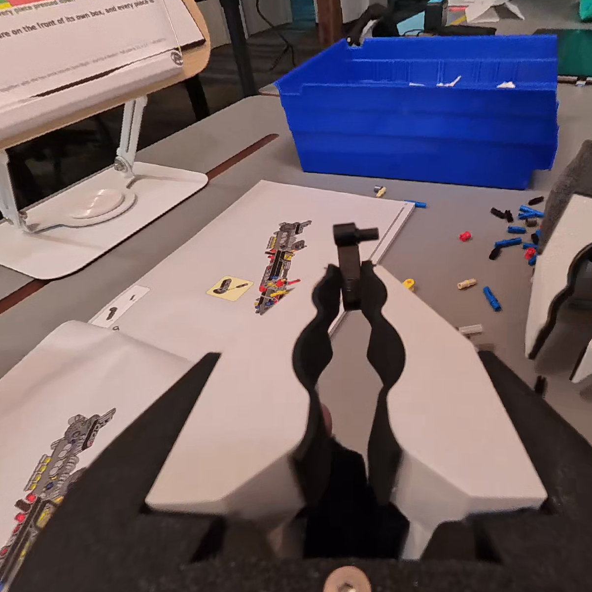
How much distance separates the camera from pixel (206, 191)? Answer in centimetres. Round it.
roughly 51 cm

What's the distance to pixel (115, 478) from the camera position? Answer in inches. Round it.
roughly 3 in

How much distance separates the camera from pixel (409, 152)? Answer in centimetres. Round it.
roughly 43 cm

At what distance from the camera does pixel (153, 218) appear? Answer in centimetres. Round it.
roughly 47 cm

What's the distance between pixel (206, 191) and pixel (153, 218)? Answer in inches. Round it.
roughly 3 in

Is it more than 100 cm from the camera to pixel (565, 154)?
no

